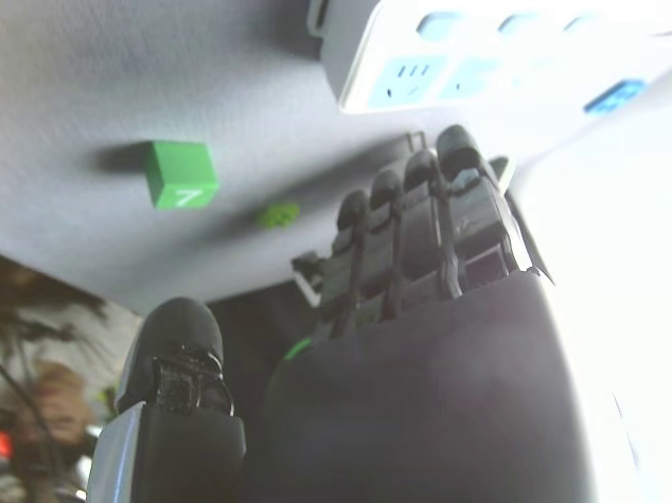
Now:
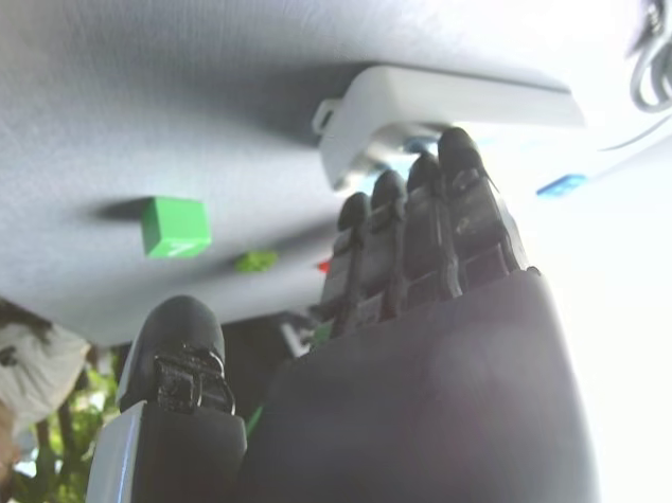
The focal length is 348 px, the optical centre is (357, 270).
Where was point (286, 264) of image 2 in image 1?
[310, 215]
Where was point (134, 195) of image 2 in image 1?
[130, 141]
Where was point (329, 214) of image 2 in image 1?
[347, 150]
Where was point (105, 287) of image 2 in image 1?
[133, 251]
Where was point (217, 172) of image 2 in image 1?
[213, 104]
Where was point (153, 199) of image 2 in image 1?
[151, 144]
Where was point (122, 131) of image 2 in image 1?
[95, 58]
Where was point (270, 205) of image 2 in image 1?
[280, 144]
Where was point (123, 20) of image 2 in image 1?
out of view
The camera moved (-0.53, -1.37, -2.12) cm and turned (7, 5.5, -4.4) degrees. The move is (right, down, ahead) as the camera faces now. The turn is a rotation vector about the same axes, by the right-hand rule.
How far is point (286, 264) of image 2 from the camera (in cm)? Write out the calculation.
Same point in image 1: (310, 215)
Lens distortion: small
Corrected for the turn = (310, 215) rotated by (-7, -5.5, 4.4) degrees = (279, 253)
Shift in y = 253 − 264 = -11 px
Pixels from centre = 253 − 270 = -17 px
Depth = (focal length × move down − pixels from centre × move ahead) ÷ shift = (348 × (-1.37) − (-17) × (-2.12)) ÷ (-11) = (-476.76 − 36.04) ÷ (-11) = -512.8 ÷ (-11) = 46.6 cm
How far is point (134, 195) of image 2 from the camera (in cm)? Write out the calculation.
Same point in image 1: (130, 141)
Lens distortion: small
Corrected for the turn = (130, 141) rotated by (-7, -5.5, 4.4) degrees = (100, 162)
Shift in x = 100 − 134 = -34 px
Pixels from centre = 100 − 357 = -257 px
Depth = (focal length × move right − pixels from centre × move ahead) ÷ shift = (348 × (-0.53) − (-257) × (-2.12)) ÷ (-34) = (-184.44 − 544.84) ÷ (-34) = -729.28 ÷ (-34) = 21.4 cm
